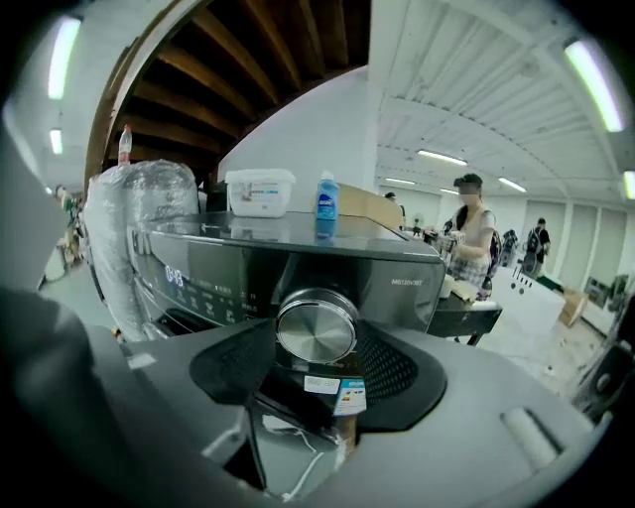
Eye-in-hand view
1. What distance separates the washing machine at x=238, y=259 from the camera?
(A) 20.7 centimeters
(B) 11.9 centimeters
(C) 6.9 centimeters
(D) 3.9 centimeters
B
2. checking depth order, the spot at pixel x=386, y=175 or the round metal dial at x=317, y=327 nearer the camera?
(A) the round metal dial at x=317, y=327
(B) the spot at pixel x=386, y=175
A
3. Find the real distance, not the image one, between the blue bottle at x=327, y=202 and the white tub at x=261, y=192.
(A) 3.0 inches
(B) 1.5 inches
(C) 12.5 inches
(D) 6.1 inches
D
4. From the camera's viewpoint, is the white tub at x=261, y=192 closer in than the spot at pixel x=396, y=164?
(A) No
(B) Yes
B
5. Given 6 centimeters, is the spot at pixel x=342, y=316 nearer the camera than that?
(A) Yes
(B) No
B
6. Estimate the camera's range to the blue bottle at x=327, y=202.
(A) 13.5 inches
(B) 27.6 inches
A
